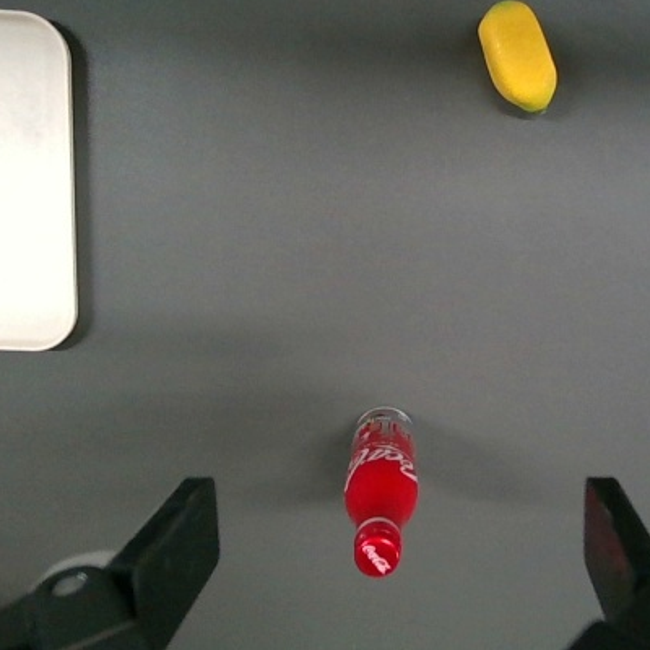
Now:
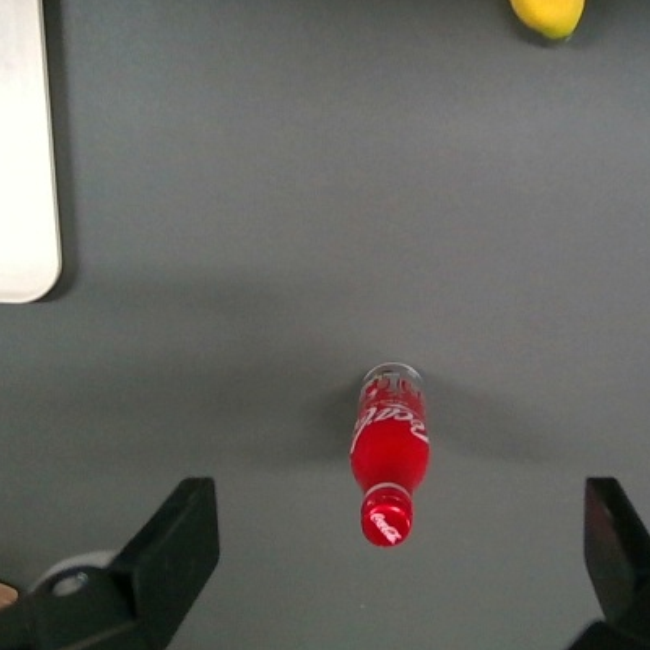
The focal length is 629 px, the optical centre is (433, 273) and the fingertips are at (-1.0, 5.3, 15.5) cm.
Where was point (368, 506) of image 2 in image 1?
[360, 539]
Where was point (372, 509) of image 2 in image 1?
[364, 541]
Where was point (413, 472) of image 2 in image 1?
[403, 508]
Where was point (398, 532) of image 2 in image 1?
[388, 563]
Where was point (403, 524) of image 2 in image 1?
[393, 555]
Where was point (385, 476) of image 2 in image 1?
[377, 512]
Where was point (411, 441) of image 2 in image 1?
[401, 479]
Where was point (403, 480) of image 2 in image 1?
[393, 515]
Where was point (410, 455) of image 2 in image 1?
[400, 492]
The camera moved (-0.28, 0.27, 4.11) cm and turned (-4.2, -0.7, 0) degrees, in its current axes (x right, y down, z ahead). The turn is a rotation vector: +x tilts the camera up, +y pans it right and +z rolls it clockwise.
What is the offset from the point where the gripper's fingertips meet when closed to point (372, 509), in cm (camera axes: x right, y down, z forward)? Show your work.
In image 1: (364, 541)
Lens distortion: small
With the camera's turn undone = (364, 541) rotated by (4.2, 0.7, 0) degrees = (374, 488)
Shift in y = 488 - 509 = -21 px
Pixels from centre = 488 - 273 = 215 px
Depth = (focal length * move down - pixels from centre * move ahead) / shift = (629 * 0.27 - 215 * 4.11) / (-21) = (169.83 - 883.65) / (-21) = -713.82 / (-21) = 34.0 cm
Right of the camera = (x - centre x) * depth / focal length = (372 - 433) * 34.0 / 629 = -3.3 cm
Down from the camera = (y - centre y) * depth / focal length = (509 - 273) * 34.0 / 629 = 12.8 cm
From the fingertips = (right, down, depth) - fingertips = (-3.3, 12.8, 34.0) - (-1.0, 5.3, 15.5) = (-2.3, 7.5, 18.5) cm
Between the fingers? no
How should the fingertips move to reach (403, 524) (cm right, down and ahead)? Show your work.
In image 1: (393, 555)
Lens distortion: small
With the camera's turn undone = (393, 555) rotated by (4.2, 0.7, 0) degrees = (402, 501)
Shift in y = 501 - 524 = -23 px
Pixels from centre = 501 - 273 = 228 px
Depth = (focal length * move down - pixels from centre * move ahead) / shift = (629 * 0.27 - 228 * 4.11) / (-23) = (169.83 - 937.08) / (-23) = -767.25 / (-23) = 33.4 cm
Right of the camera = (x - centre x) * depth / focal length = (403 - 433) * 33.4 / 629 = -1.6 cm
Down from the camera = (y - centre y) * depth / focal length = (524 - 273) * 33.4 / 629 = 13.3 cm
From the fingertips = (right, down, depth) - fingertips = (-1.6, 13.3, 33.4) - (-1.0, 5.3, 15.5) = (-0.6, 8.0, 17.9) cm
Between the fingers? no
